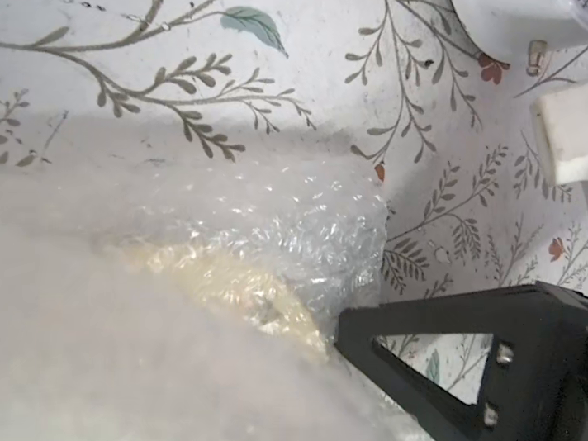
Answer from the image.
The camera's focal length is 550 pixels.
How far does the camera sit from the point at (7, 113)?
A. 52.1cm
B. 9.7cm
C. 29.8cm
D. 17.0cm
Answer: D
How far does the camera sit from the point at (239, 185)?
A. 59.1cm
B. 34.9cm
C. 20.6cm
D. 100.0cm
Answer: C
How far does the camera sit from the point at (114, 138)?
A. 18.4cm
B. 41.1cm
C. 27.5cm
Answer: A
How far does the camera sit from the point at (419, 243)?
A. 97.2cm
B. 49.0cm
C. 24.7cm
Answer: C
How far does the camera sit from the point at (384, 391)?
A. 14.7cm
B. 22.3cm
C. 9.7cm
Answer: B
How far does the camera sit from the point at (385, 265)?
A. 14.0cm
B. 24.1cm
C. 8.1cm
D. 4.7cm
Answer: B
